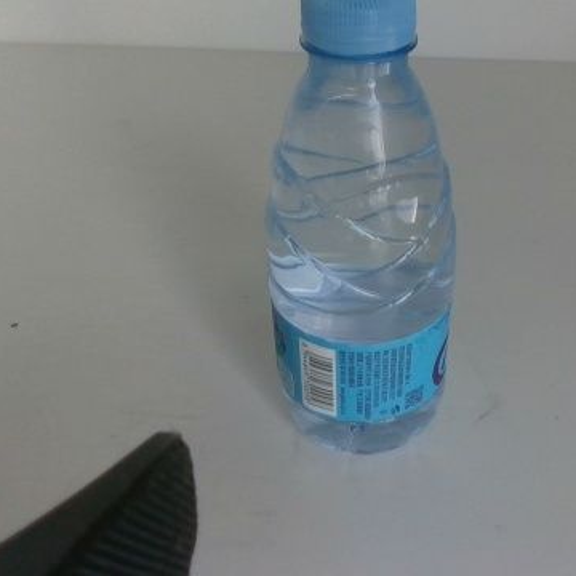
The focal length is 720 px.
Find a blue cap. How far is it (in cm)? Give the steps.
Pixel: (349, 26)
Edge pixels: (303, 28), (415, 28)
Size in the image = 415 - 303 = 112 px
True size ~ 3.0 cm
Distance from the camera = focal length * true size / size in the image = 720 * 3.0 / 112 = 19.3 cm
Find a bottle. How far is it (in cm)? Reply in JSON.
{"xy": [359, 215], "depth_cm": 21.6}
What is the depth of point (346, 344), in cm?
24.2
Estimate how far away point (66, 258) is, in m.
0.37
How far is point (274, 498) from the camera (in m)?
0.27
